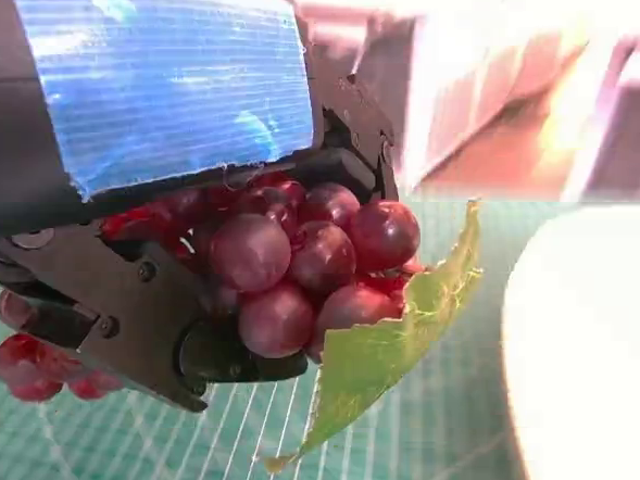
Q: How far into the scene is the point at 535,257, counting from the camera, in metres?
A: 0.196 m
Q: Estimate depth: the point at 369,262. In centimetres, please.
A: 10.6 cm
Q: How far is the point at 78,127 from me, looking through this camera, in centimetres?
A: 5.3 cm
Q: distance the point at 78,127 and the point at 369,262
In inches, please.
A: 2.8 in
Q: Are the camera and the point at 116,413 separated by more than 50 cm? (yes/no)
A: no
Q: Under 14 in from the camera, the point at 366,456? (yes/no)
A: yes
